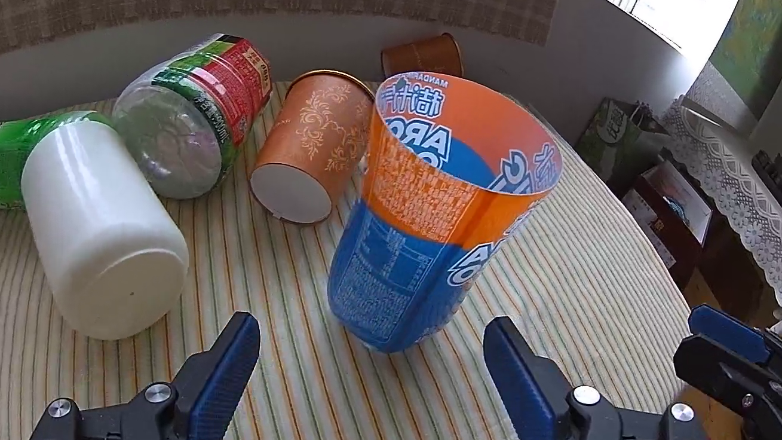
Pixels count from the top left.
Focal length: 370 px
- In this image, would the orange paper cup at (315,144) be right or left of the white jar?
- Right
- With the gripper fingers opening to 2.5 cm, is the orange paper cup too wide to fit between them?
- Yes
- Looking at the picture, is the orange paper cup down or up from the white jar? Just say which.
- Up
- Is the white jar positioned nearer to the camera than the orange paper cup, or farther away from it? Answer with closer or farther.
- Closer
